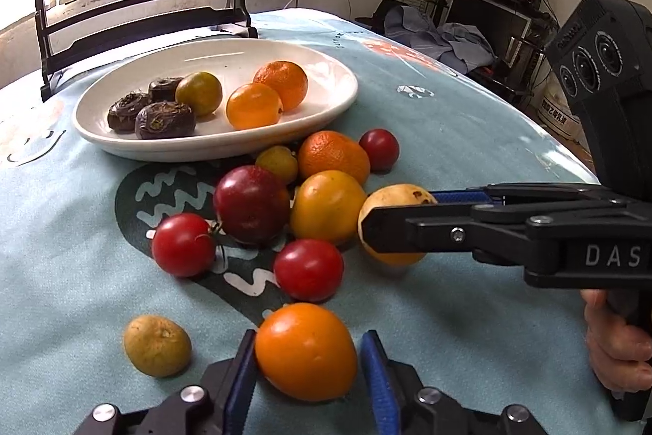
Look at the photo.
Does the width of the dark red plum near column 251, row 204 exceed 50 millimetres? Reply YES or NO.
NO.
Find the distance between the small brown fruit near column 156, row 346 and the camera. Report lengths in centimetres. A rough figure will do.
10
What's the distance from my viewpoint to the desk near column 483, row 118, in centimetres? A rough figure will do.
30
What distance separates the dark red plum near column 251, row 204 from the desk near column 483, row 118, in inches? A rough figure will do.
13
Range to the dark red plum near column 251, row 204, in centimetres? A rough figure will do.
14
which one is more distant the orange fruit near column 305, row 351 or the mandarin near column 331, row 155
mandarin
